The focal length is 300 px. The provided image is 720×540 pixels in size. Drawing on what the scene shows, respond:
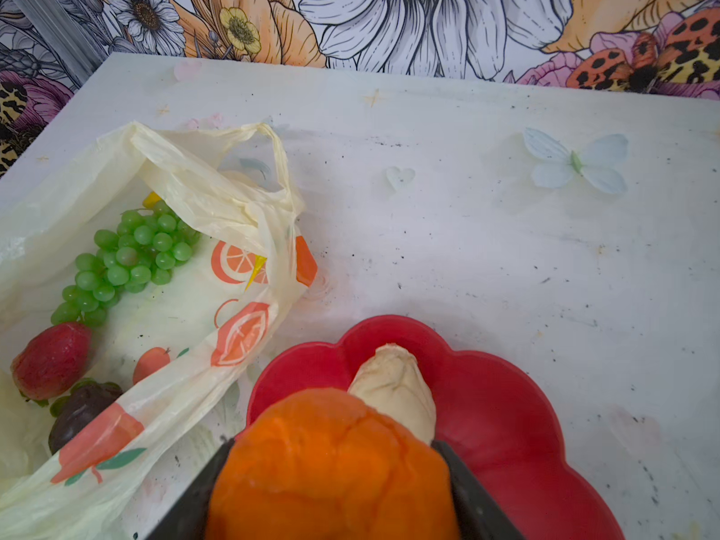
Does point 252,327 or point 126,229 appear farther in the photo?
point 126,229

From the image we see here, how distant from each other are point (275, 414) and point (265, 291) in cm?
14.1

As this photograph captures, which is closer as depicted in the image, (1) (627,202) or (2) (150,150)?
(2) (150,150)

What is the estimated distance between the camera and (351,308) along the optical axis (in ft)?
0.981

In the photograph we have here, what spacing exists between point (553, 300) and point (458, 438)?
0.480ft

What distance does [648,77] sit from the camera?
39.8 centimetres

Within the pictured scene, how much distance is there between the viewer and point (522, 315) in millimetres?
287

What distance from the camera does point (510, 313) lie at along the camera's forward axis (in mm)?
288

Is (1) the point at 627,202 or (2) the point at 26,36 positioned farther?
(2) the point at 26,36

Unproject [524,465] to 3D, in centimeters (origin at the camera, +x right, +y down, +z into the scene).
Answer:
(11.3, 12.7, 21.4)

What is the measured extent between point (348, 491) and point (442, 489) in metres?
0.023

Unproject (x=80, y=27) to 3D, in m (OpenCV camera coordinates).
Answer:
(-0.502, -0.408, 0.524)

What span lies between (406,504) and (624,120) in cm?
47.0

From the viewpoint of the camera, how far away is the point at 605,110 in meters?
0.387

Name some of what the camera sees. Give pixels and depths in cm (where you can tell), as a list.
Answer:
- strawberry [51, 360]: 25.0 cm
- yellow fruit [151, 198]
- dark brown fruit [84, 411]: 22.2 cm
- orange [331, 476]: 6.8 cm

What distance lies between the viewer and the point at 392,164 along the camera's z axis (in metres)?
0.376

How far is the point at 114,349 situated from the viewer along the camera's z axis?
29.5 centimetres

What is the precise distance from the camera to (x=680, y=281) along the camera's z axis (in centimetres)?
29.3
